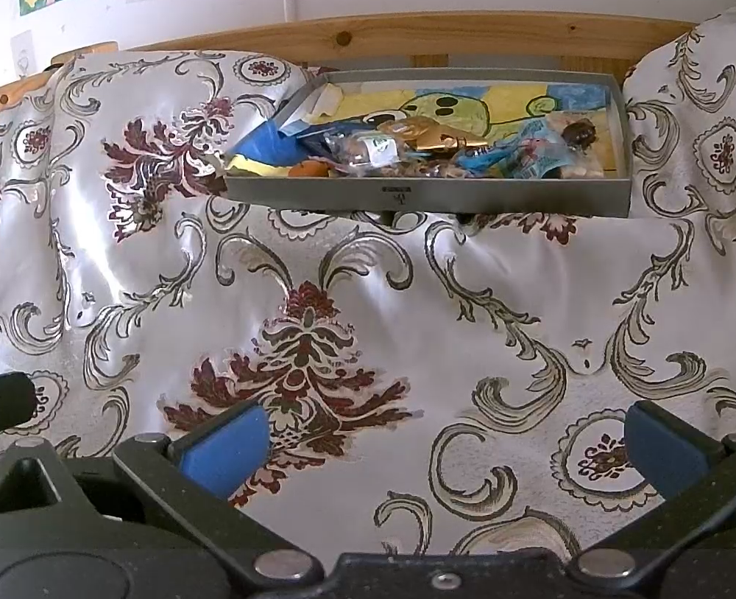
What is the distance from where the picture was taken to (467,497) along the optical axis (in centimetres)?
26.2

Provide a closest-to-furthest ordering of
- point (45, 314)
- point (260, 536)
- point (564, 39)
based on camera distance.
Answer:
point (260, 536) < point (45, 314) < point (564, 39)

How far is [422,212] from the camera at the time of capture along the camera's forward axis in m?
0.45

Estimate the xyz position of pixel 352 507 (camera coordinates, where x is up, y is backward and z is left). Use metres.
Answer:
(-0.105, -0.266, 0.010)

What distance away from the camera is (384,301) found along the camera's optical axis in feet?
1.29

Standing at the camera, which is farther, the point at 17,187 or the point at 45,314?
the point at 17,187

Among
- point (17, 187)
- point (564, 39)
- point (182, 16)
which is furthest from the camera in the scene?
point (182, 16)

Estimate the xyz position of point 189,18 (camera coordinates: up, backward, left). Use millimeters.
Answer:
(418, -734, 286)

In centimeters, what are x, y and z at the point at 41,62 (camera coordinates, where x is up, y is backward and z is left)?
(41.7, -81.7, 61.9)

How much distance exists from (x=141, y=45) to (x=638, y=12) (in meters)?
0.75

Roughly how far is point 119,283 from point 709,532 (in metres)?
0.47

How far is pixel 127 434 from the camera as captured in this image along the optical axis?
1.076ft

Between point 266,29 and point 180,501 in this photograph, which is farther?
point 266,29

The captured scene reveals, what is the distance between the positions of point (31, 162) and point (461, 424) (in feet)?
1.67

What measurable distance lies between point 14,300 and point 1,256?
5.9cm

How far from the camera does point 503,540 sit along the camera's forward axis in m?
0.23

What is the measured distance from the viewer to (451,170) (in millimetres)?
422

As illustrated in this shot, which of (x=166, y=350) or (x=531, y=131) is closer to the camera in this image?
(x=166, y=350)

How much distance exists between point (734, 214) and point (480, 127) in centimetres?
27.9

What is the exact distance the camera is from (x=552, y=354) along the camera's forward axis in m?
0.36

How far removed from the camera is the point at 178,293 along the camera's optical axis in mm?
443

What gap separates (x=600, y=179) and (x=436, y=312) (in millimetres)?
156

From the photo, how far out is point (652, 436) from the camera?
10.2 cm
